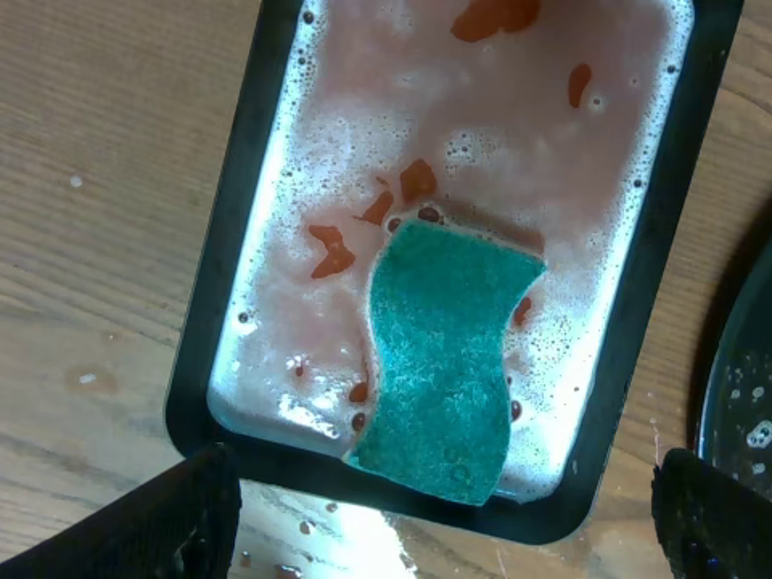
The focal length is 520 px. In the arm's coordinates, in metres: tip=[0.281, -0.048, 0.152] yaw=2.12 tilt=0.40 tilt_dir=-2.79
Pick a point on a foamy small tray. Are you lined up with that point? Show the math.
Foamy small tray: at (642, 306)
Going straight down, the gripper lands at: (420, 346)
Offset right in the picture ≈ 0.102 m
Offset up in the picture ≈ 0.017 m
Picture right, in the arm's axes = (cos(yaw), sin(yaw)) = (cos(2.12), sin(2.12)) = (-0.522, 0.853)
Picture up, in the arm's axes = (-sin(yaw), cos(yaw)) = (-0.853, -0.522)
Move = offset right × picture right + offset up × picture up = 0.102 × (-0.522, 0.853) + 0.017 × (-0.853, -0.522) = (-0.068, 0.078) m
New position = tip + move = (0.281, -0.048) + (-0.068, 0.078) = (0.213, 0.030) m
Length of the move = √((-0.068)² + 0.078²) = 0.103 m
Lined up (within 0.02 m)? 0.103 ≥ 0.02, so no
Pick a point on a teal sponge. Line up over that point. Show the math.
Teal sponge: at (444, 362)
Going straight down, the gripper lands at: (420, 346)
Offset right in the picture ≈ 0.010 m
Offset up in the picture ≈ -0.007 m
Picture right, in the arm's axes = (cos(yaw), sin(yaw)) = (cos(2.12), sin(2.12)) = (-0.522, 0.853)
Picture up, in the arm's axes = (-sin(yaw), cos(yaw)) = (-0.853, -0.522)
Move = offset right × picture right + offset up × picture up = 0.010 × (-0.522, 0.853) + (-0.007) × (-0.853, -0.522) = (0.001, 0.012) m
New position = tip + move = (0.281, -0.048) + (0.001, 0.012) = (0.282, -0.036) m
Length of the move = √(0.001² + 0.012²) = 0.012 m
Lined up before the move (within 0.02 m)? 0.012 < 0.02, so yes
